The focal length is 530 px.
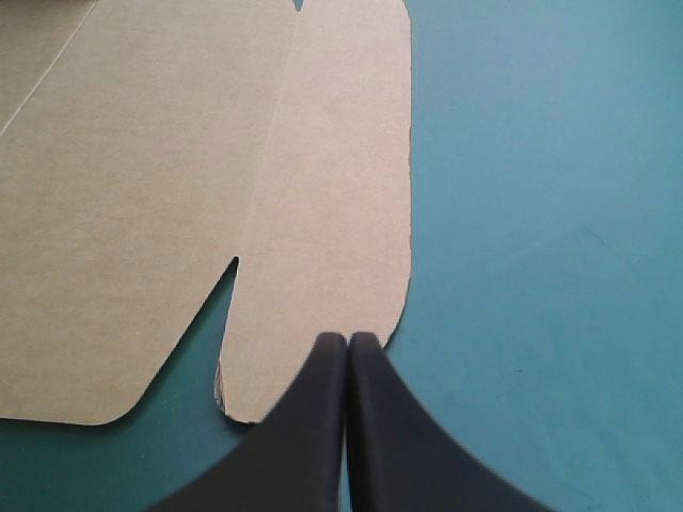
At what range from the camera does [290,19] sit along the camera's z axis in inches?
18.15

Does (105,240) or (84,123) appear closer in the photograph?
(105,240)

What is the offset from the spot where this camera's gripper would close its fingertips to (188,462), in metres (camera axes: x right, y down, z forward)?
(-0.068, 0.070, 0.112)

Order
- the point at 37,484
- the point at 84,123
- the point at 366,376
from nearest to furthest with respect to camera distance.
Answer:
the point at 366,376 → the point at 37,484 → the point at 84,123

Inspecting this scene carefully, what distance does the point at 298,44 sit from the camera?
43.9 centimetres

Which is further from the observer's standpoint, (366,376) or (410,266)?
(410,266)

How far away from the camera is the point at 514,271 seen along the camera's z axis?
305 millimetres

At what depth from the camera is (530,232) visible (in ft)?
1.064

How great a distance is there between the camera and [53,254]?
0.297m

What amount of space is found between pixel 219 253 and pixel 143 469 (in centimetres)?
11.6

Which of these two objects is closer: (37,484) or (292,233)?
(37,484)

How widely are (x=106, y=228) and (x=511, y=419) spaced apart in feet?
0.797

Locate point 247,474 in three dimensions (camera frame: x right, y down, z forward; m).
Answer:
(-0.012, 0.030, 0.067)

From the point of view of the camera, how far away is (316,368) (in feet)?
0.325

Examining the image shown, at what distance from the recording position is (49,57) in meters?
0.408

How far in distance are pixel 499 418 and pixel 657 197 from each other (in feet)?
0.643

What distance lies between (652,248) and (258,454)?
0.319 m

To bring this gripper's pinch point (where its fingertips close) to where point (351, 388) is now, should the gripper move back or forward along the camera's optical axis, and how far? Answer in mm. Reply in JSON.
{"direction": "back", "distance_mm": 25}

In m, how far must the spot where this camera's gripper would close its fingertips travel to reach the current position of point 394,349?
0.154

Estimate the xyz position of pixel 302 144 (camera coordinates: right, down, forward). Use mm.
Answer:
(-26, -60, 364)

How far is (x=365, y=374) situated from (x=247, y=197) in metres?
0.246

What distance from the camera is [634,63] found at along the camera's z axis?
0.441 meters

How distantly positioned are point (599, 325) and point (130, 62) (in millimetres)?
372

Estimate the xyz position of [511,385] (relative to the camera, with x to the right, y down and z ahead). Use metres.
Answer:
(0.085, 0.076, 0.262)

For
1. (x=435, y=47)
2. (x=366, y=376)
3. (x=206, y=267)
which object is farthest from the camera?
(x=435, y=47)

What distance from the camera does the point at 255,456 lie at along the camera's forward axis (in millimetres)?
72

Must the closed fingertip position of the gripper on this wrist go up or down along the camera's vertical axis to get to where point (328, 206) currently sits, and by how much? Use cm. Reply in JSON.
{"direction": "up", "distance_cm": 4.8}
